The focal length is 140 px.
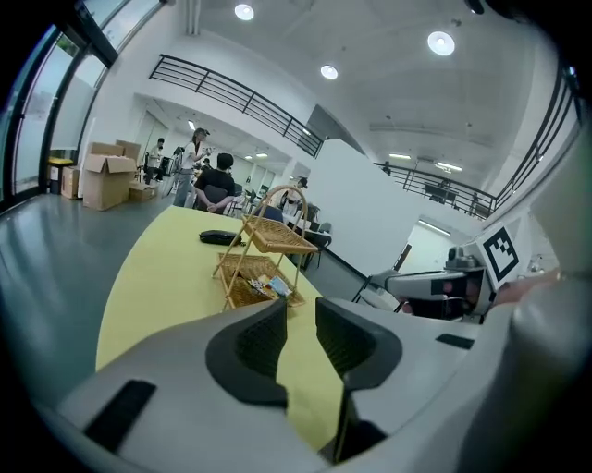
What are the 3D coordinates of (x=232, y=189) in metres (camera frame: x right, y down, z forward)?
(-0.910, -0.622, 1.810)

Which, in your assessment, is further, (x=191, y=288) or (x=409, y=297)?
(x=191, y=288)

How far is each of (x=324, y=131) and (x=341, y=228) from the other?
4.253 meters

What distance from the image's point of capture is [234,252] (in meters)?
0.593

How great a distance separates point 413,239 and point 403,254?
140.0 centimetres

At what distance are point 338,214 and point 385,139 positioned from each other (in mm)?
5315

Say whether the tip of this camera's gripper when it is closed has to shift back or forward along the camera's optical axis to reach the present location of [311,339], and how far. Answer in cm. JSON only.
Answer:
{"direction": "forward", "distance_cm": 22.6}

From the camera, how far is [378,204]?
3150 millimetres

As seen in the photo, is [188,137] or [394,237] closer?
[394,237]

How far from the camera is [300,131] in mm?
4298

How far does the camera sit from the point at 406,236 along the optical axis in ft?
8.709

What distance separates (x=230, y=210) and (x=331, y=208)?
2.905 metres

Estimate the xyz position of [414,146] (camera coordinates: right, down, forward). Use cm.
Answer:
(528.2, -397.1, 459.3)

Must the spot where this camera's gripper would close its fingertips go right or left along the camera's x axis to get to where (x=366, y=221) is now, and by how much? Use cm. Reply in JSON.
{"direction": "right", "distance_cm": 172.9}

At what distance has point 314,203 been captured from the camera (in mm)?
4542

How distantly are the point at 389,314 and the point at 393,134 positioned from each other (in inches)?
303.82

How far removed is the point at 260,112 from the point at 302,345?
5195mm

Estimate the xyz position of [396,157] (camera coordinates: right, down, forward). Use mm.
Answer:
(5311, -4143, 6080)

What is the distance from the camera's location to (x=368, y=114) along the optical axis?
4340mm

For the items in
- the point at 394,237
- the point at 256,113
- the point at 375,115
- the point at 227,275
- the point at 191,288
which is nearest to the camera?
the point at 191,288

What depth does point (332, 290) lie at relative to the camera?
2.241 m

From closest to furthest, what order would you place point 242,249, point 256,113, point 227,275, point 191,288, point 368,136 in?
point 191,288 < point 227,275 < point 242,249 < point 256,113 < point 368,136

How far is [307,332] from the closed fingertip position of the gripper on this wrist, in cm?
34.0

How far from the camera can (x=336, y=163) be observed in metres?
4.167

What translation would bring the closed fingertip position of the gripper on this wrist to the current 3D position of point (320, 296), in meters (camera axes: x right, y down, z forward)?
(0.089, 0.211, 0.453)

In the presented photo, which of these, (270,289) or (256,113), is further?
(256,113)

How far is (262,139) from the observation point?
3673mm
